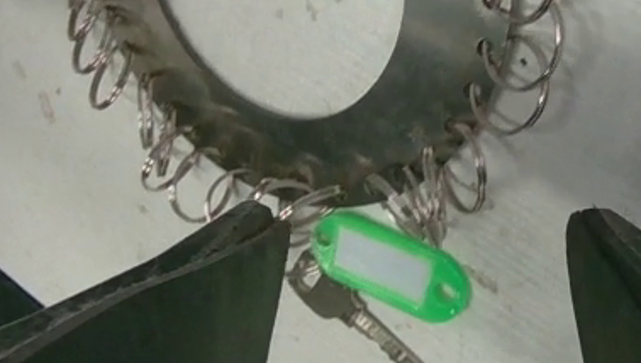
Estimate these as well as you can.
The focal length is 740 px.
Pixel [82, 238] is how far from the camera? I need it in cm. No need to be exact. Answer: 31
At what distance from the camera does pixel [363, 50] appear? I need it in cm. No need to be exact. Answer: 19
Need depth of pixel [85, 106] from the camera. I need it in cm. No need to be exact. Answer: 27
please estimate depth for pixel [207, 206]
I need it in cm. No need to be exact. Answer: 25
